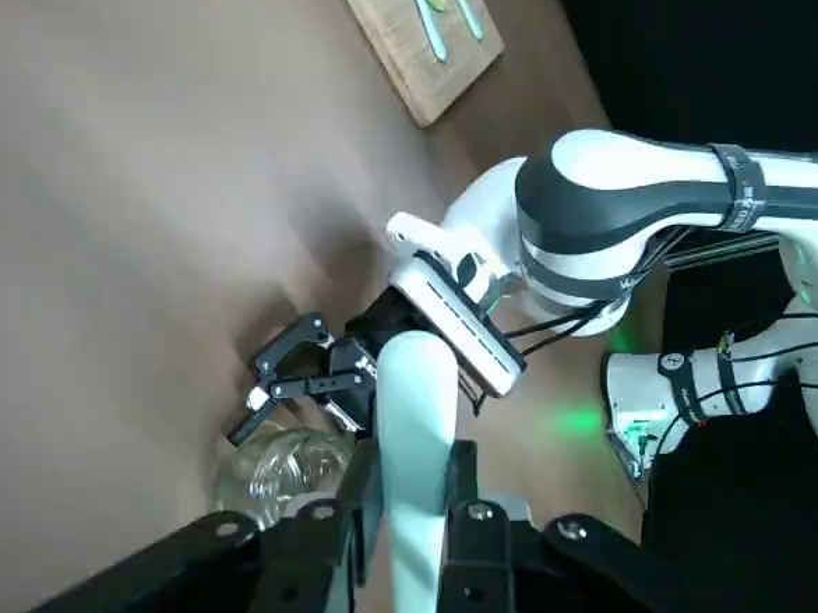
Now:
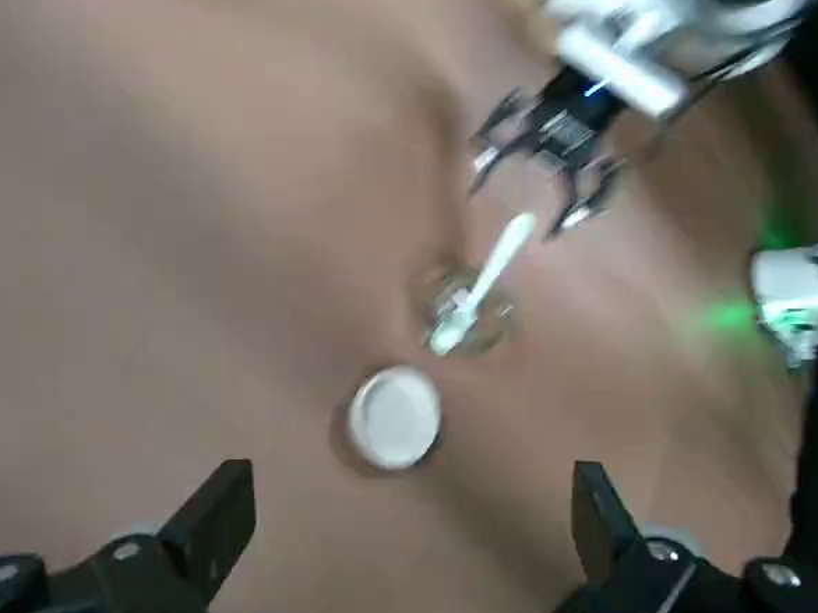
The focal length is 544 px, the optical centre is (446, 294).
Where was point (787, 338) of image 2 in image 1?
[633, 448]
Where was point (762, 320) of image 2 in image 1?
[612, 430]
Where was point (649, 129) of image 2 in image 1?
hidden
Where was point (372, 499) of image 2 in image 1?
out of view
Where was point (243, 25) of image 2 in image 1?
out of view
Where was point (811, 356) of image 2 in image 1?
[653, 465]
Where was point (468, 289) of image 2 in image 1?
hidden
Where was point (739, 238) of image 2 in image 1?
[591, 340]
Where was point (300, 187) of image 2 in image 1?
[14, 282]
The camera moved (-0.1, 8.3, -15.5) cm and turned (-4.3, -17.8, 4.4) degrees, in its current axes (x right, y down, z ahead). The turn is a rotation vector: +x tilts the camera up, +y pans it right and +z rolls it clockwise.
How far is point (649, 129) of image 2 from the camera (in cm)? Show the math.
Same point in image 1: hidden, so can't triangulate
Depth by eye ≈ 87.9 cm
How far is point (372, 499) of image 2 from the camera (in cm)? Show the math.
Same point in image 1: out of view, so can't triangulate
Depth by eye ≈ 47.8 cm
